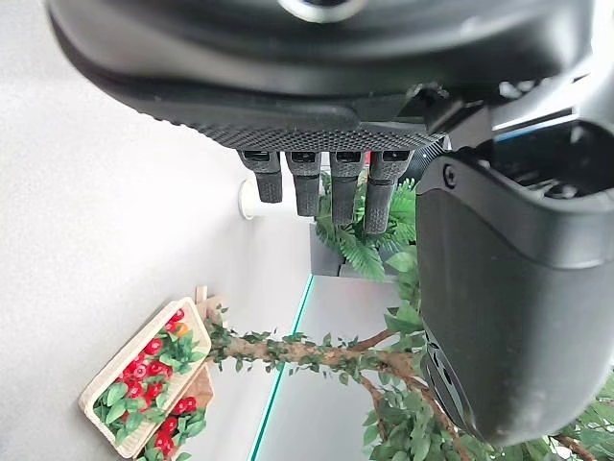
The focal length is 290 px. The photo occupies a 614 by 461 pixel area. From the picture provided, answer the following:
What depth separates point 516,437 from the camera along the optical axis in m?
0.076

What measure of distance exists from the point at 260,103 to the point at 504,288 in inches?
2.52

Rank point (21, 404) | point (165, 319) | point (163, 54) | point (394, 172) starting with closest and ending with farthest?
1. point (163, 54)
2. point (394, 172)
3. point (21, 404)
4. point (165, 319)

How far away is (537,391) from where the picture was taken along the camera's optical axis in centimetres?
6.7

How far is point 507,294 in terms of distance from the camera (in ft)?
0.206

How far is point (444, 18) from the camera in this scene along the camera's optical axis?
0.155 feet

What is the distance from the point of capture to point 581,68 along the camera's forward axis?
50 millimetres

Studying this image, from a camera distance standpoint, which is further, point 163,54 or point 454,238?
point 454,238

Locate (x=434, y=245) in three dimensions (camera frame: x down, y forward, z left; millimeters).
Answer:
(1, 88, -34)

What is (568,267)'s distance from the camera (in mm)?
54

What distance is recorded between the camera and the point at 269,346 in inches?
54.26

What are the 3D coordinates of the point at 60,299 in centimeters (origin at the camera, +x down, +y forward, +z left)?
(15.7, 78.7, 69.7)

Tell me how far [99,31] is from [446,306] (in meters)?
0.102

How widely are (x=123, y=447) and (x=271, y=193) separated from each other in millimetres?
1221

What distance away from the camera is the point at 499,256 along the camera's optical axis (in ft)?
0.204

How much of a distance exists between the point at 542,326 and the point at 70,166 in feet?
3.432

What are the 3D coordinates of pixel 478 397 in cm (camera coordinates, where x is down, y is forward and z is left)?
(4.3, 8.1, -4.3)

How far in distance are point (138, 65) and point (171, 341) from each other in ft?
4.199

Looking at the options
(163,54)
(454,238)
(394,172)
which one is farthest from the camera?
(394,172)

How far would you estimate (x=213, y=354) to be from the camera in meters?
1.394

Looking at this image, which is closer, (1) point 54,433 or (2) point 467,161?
(2) point 467,161

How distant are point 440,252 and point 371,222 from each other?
3.74 inches

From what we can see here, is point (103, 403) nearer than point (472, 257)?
No
